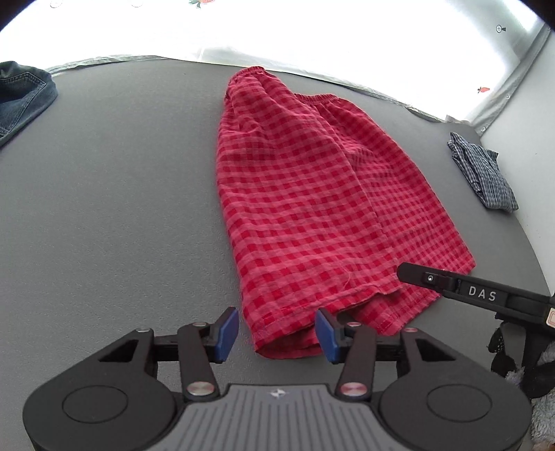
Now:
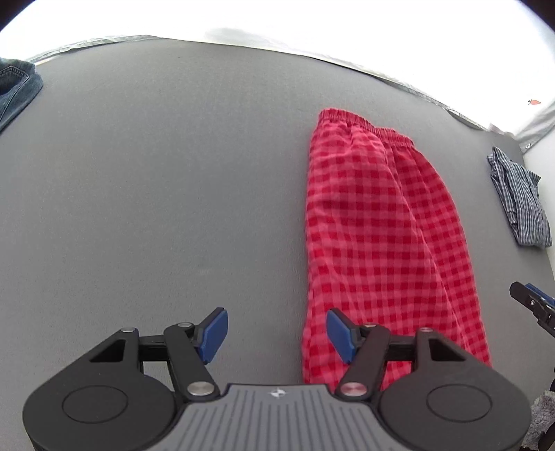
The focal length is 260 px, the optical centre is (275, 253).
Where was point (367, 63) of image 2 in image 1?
[337, 75]
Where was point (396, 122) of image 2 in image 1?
hidden
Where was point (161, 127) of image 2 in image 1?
[187, 124]
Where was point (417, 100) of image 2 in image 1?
[380, 102]
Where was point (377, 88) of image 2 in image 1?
[348, 95]
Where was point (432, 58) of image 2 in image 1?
[390, 65]
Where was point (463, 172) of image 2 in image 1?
[428, 155]
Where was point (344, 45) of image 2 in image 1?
[318, 61]
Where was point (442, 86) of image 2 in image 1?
[401, 88]
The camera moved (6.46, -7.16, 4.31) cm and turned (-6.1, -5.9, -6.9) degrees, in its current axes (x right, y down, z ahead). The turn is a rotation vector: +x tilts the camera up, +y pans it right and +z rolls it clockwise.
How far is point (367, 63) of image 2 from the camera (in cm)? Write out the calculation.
Match in image 1: (337, 75)
Lens distortion: too large to triangulate
Depth by eye ≈ 38.4 cm
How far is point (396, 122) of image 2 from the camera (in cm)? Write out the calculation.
Match in image 1: hidden, so can't triangulate
Depth by eye ≈ 36.5 cm
